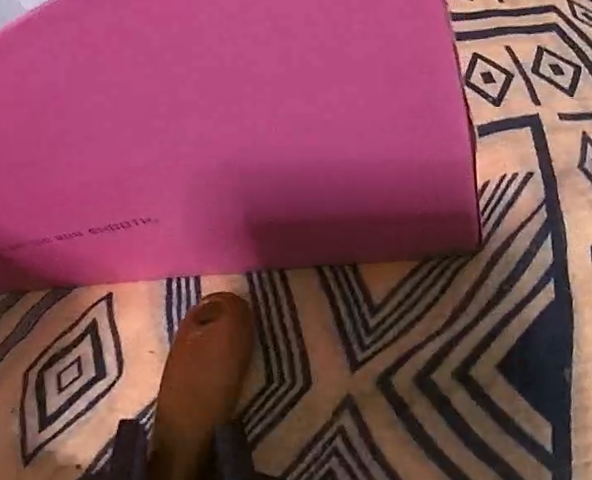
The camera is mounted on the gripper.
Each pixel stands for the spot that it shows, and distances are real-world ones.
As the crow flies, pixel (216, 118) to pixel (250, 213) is 3.4 centimetres.
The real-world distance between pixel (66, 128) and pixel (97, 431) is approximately 9.3 centimetres.
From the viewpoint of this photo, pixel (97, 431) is 14.2 centimetres away.
